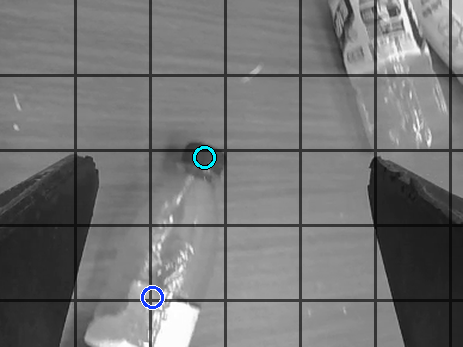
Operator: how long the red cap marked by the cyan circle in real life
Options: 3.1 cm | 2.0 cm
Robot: 3.1 cm
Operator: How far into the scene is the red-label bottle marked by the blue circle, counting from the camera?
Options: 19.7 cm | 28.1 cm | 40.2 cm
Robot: 28.1 cm
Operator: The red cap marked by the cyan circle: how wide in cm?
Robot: 2.2 cm
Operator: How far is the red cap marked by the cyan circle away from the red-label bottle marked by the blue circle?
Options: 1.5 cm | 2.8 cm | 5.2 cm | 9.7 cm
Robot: 9.7 cm
